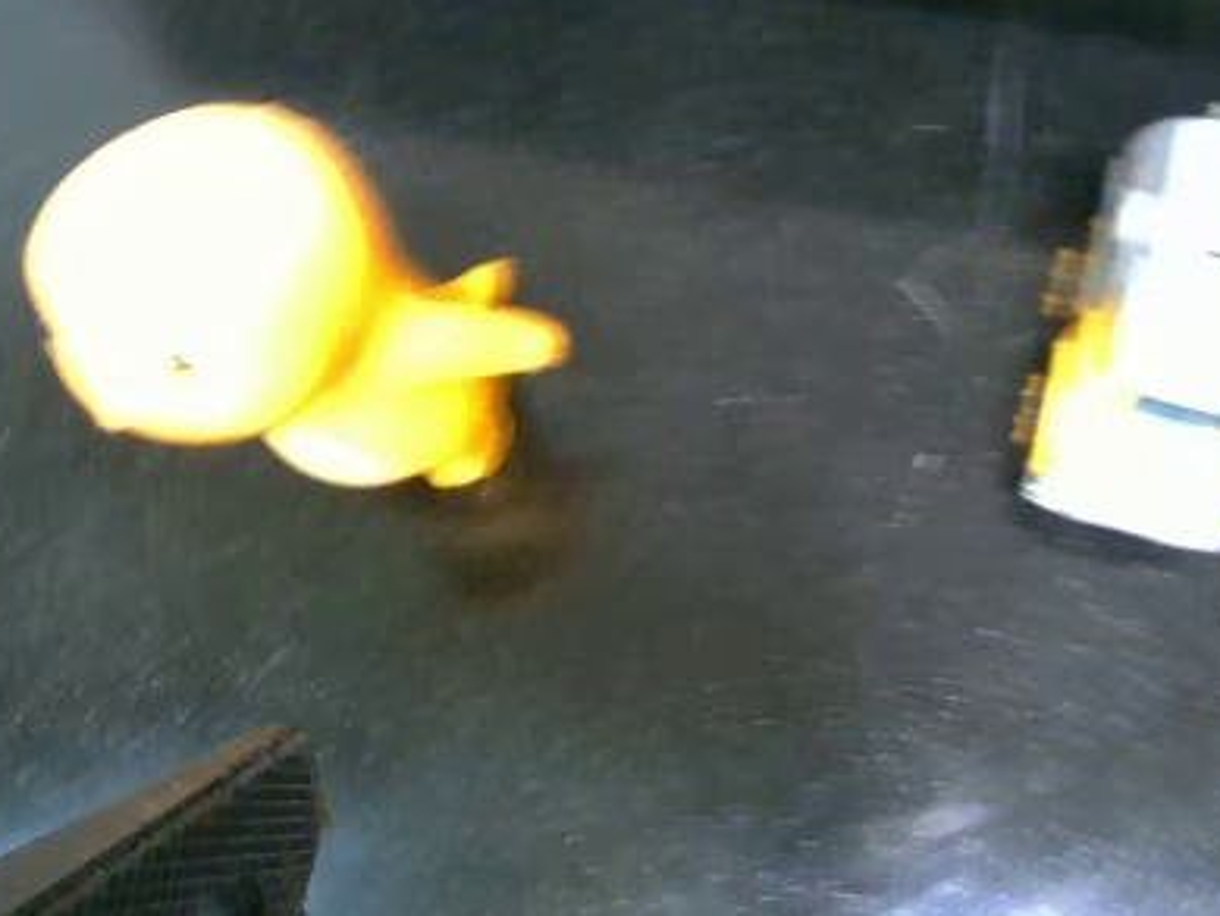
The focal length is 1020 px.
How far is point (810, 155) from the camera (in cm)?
35.2
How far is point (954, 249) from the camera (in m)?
0.337
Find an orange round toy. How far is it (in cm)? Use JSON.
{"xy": [249, 321], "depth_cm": 20.6}
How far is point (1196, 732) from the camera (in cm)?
28.5
